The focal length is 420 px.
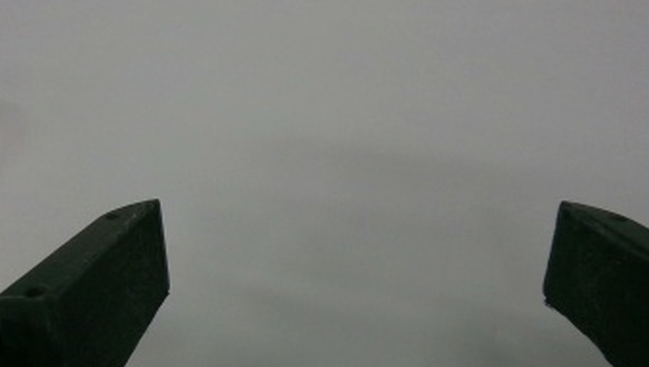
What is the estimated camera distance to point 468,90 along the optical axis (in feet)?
0.579

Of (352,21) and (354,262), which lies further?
(352,21)

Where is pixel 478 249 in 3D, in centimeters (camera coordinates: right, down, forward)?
(4.7, 2.0, 12.8)

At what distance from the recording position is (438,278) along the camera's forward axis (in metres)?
0.123

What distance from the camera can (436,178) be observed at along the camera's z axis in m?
0.147

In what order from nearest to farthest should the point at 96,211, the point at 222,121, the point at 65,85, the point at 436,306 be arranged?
the point at 436,306, the point at 96,211, the point at 222,121, the point at 65,85

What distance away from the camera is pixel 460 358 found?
10.8cm

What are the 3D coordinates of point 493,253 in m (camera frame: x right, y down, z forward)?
(0.052, 0.021, 0.127)

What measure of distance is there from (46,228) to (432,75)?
0.163m

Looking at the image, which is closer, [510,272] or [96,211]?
[510,272]

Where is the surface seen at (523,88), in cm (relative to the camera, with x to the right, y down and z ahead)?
(8.4, -4.0, 17.6)

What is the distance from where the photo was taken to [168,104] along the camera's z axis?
0.181 meters

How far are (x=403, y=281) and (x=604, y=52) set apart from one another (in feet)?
0.496

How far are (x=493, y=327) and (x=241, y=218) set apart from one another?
83 mm

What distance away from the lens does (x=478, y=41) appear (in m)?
0.200

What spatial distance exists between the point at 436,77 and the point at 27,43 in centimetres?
21.4

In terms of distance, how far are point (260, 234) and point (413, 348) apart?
5.8cm

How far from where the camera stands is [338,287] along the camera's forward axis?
12.3cm

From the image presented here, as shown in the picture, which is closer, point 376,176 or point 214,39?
point 376,176

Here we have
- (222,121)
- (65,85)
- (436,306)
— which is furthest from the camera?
(65,85)

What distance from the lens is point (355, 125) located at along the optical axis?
6.54 inches

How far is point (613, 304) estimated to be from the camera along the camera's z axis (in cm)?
7.5
